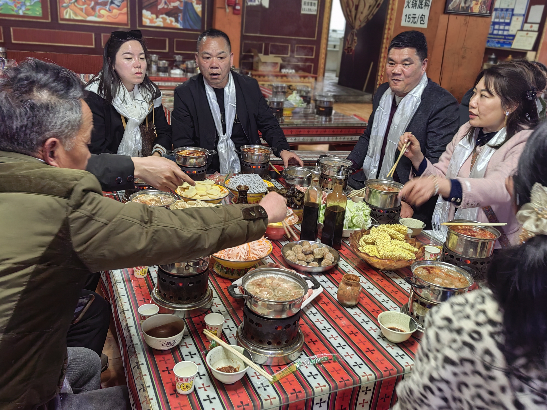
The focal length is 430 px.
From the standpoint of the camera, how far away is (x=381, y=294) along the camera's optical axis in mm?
1862

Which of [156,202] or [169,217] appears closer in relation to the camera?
[169,217]

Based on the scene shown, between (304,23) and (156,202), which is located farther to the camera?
(304,23)

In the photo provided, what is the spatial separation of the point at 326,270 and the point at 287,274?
13.4 inches

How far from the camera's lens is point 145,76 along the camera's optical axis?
3530 mm

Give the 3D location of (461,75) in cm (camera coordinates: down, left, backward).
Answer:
(-187, -271, -623)

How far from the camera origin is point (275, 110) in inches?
188

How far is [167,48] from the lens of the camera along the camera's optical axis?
893 centimetres

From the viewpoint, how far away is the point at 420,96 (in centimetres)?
334

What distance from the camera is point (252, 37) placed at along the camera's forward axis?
31.8 feet

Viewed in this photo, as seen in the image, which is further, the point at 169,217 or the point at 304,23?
the point at 304,23

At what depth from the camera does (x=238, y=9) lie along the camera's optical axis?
28.5 ft

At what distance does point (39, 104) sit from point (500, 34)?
1161 centimetres

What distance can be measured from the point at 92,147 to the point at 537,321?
3.23m

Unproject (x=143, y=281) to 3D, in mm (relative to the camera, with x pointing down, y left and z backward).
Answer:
(335, 569, -1864)

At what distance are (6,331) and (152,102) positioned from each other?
9.22 feet

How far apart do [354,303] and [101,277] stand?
4.20ft

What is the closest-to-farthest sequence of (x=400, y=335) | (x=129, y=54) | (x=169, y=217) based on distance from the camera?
(x=169, y=217), (x=400, y=335), (x=129, y=54)

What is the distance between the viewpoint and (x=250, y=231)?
1.43m

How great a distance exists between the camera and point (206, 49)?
351cm

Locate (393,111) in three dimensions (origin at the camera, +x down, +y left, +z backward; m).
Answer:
(-0.78, -0.99, -3.55)

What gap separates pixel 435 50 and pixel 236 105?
11.2 feet

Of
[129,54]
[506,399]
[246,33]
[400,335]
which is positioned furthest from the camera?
[246,33]
